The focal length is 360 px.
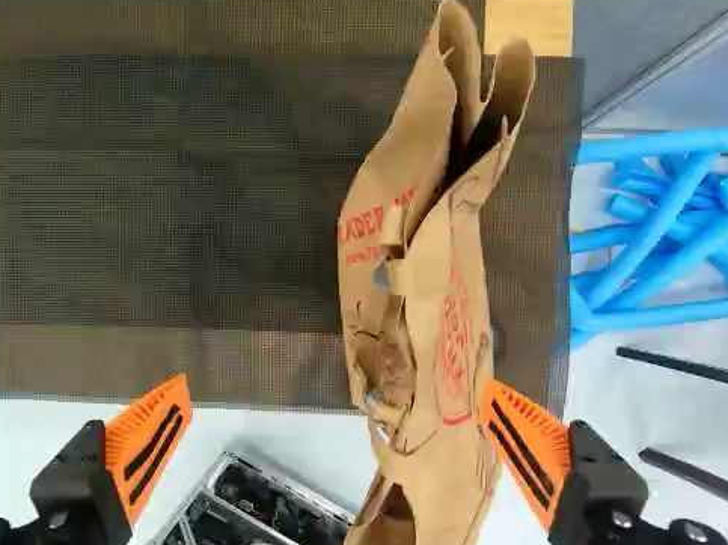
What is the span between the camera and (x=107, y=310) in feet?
1.660

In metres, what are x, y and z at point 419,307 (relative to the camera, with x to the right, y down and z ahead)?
(0.033, 0.022, 0.217)

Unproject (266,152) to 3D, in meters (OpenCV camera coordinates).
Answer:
(-0.139, -0.168, 0.521)

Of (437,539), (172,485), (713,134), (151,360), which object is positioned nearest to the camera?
(437,539)

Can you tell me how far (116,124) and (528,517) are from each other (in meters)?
1.493

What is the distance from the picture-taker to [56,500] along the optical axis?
95mm

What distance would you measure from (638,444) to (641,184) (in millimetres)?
811

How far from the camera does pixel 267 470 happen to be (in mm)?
943

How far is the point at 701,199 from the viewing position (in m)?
1.080

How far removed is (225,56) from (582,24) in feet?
1.930

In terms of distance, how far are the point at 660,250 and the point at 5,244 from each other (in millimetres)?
1508

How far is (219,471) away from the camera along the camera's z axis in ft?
2.872

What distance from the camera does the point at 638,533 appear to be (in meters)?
0.100

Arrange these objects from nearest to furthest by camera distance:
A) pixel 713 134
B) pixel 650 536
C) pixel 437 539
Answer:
pixel 650 536 → pixel 437 539 → pixel 713 134

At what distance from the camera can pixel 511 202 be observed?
0.525 metres

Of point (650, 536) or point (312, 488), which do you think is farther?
point (312, 488)

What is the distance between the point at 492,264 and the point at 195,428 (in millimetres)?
1106

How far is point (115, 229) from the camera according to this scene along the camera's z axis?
1.673 ft

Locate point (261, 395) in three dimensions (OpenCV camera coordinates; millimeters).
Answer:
(-152, 182, 509)

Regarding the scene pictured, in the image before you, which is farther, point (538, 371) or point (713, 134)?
point (713, 134)

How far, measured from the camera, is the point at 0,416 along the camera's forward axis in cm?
111.0

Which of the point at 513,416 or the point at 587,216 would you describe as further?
the point at 587,216

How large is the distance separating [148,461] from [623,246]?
53.61 inches
